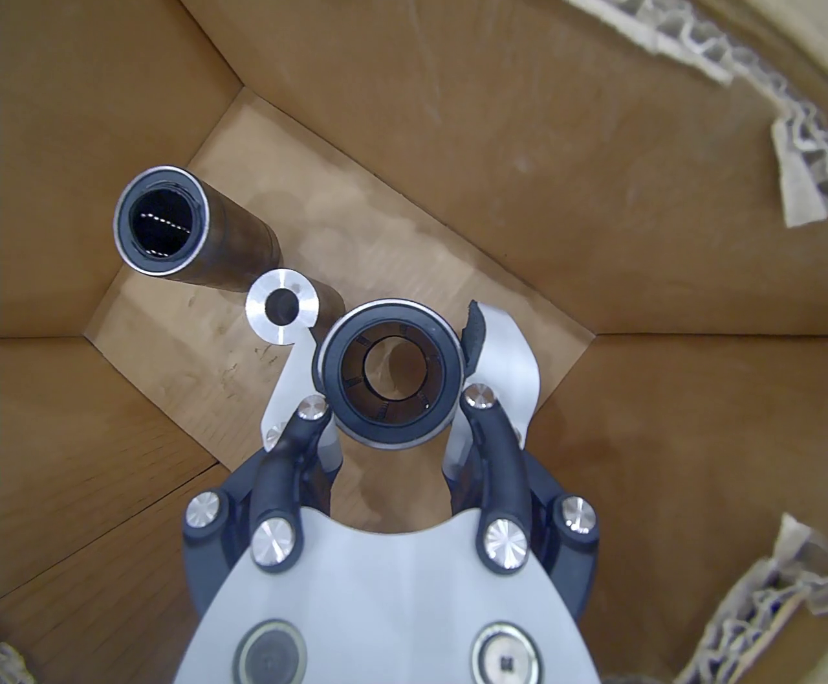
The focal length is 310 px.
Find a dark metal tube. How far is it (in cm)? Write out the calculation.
Location: (176, 228)
Endpoints: (167, 279), (223, 195)
Span in the image = √((223 - 167)² + (279 - 195)²) = 101 px
Real span ≈ 4.7 cm
Depth = focal length · real span / span in the image = 310 · 4.7 / 101 = 14.4 cm
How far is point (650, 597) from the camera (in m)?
0.067
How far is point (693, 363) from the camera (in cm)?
10.4
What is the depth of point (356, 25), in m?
0.086
